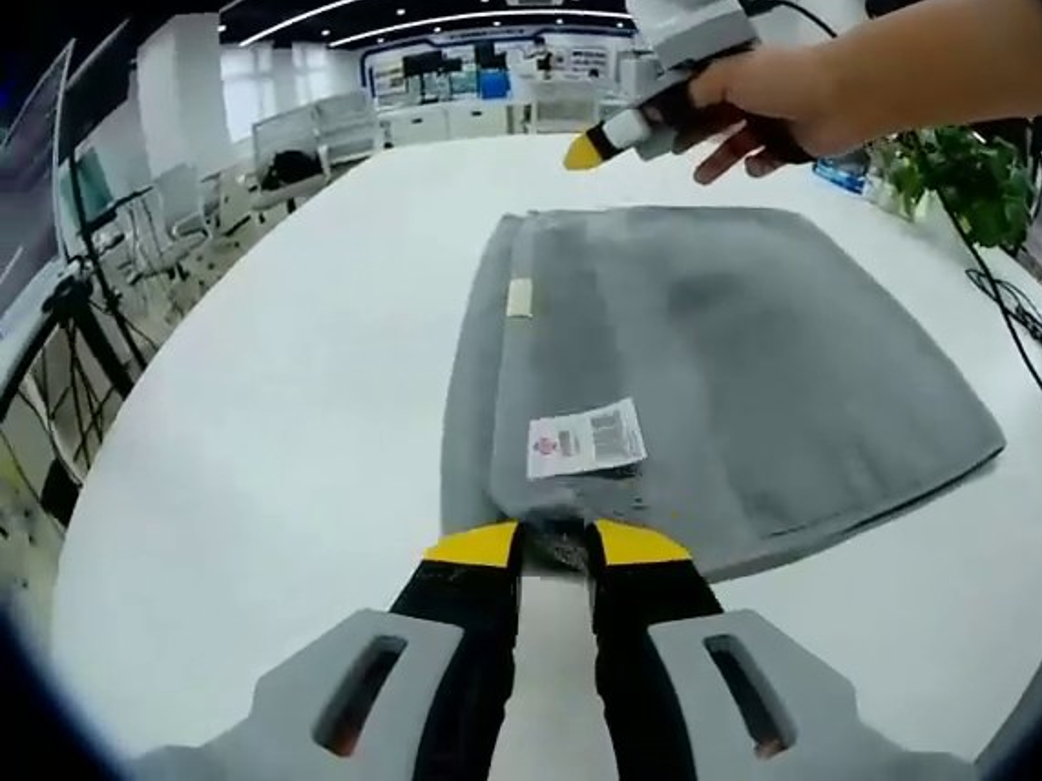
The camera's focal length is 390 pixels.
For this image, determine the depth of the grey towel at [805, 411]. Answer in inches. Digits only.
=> 7.3
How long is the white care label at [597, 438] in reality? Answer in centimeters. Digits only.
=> 5.2
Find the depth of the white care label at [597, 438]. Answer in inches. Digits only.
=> 6.7
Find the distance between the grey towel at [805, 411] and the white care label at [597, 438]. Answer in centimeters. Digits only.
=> 11.8
